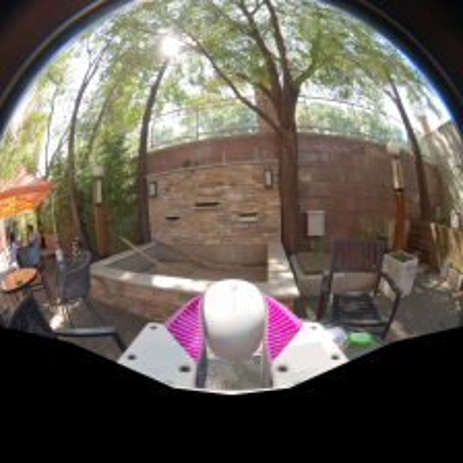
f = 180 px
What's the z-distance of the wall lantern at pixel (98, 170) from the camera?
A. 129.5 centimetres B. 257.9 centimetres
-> B. 257.9 centimetres
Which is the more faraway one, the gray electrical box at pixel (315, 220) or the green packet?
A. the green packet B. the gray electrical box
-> B. the gray electrical box
